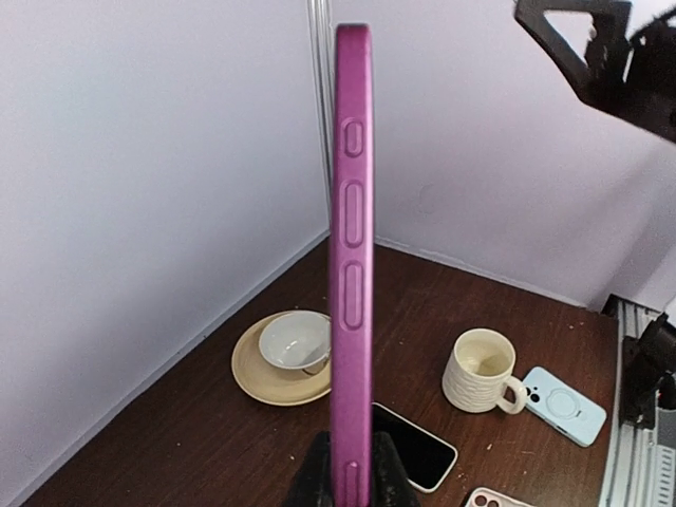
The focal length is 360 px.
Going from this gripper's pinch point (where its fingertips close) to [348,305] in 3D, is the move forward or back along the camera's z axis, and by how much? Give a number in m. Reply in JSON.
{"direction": "back", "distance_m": 0.028}

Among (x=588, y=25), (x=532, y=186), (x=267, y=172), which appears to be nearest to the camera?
(x=588, y=25)

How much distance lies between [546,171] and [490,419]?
0.453 metres

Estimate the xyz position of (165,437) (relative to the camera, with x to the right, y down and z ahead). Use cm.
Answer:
(-28.1, 26.7, 45.6)

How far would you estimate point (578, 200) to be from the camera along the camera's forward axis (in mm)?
572

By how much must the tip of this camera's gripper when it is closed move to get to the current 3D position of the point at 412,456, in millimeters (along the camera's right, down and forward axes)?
(84, 200, 324)

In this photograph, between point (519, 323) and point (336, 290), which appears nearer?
point (336, 290)

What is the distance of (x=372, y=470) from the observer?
7.4 cm

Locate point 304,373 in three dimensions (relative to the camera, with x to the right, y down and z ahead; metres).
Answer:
(-0.062, 0.158, 0.501)

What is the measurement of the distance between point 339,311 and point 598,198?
26.98 inches

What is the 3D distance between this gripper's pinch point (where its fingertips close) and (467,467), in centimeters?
41.3

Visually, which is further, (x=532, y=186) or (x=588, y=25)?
(x=532, y=186)

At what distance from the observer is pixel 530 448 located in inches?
16.18

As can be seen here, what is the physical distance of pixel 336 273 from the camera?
2.59 inches

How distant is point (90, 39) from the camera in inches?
13.07

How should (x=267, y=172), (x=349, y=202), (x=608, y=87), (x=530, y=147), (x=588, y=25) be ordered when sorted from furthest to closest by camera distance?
(x=267, y=172) → (x=530, y=147) → (x=588, y=25) → (x=608, y=87) → (x=349, y=202)

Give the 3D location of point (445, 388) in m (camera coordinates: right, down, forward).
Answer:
(0.146, 0.185, 0.499)

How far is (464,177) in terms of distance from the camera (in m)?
0.698

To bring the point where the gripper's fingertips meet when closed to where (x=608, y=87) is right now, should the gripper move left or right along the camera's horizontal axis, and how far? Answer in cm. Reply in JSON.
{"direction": "right", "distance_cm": 13.2}

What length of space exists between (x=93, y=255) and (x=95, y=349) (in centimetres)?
15.4

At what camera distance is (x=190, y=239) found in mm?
588

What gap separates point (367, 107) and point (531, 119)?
0.633m

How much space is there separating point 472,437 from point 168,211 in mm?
583

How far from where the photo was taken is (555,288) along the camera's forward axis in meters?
0.691

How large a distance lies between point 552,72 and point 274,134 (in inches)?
21.53

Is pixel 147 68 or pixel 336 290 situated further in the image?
pixel 147 68

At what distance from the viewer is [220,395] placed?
1.721 ft
